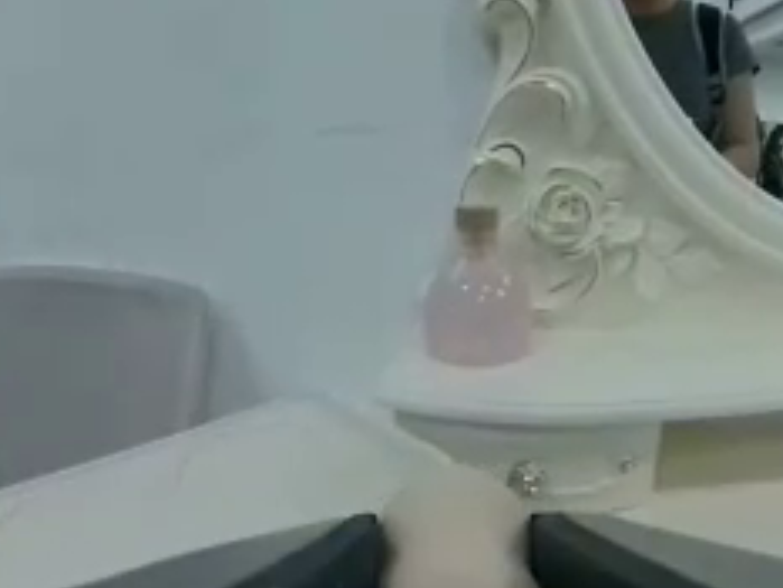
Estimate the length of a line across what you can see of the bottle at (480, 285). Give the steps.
Real size ≈ 6.5 cm
Endpoints: (431, 285), (525, 285)
Size in the image = 525 − 431 = 94 px
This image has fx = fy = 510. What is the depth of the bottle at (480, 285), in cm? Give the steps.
Depth = focal length × real size / size in the image = 510 × 6.5 / 94 = 35.3 cm
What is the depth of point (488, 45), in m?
0.385
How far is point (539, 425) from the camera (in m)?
0.288
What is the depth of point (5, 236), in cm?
49.0
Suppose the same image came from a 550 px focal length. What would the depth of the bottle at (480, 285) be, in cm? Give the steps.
Depth = focal length × real size / size in the image = 550 × 6.5 / 94 = 38.0 cm
